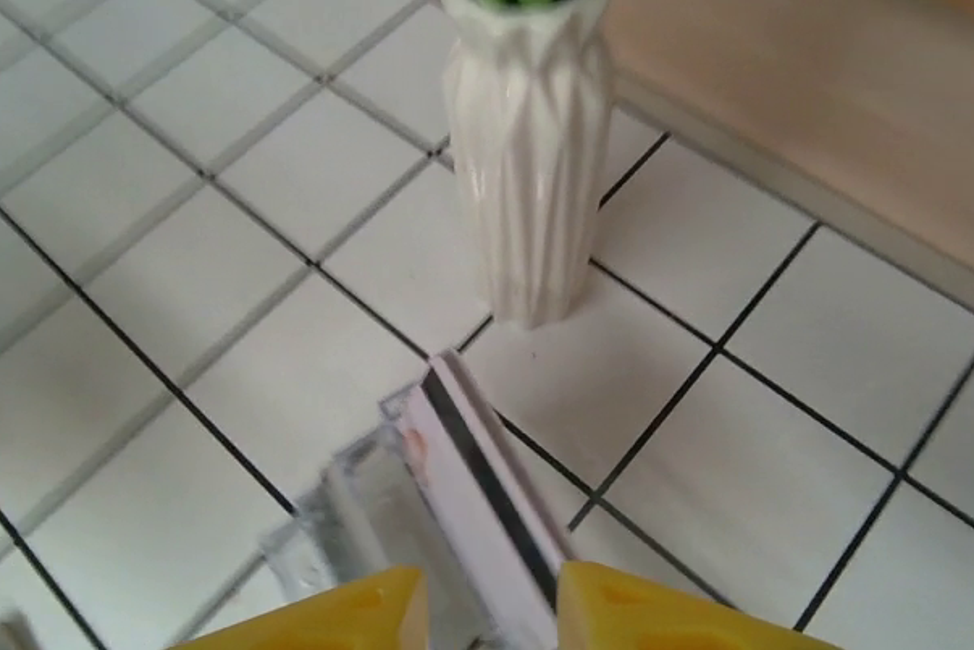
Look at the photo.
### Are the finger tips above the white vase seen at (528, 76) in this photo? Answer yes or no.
No.

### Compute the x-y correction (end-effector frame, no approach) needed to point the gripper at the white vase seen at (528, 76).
1 cm right and 6 cm up to line up with the white vase.

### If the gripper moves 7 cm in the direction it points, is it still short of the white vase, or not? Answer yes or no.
Yes

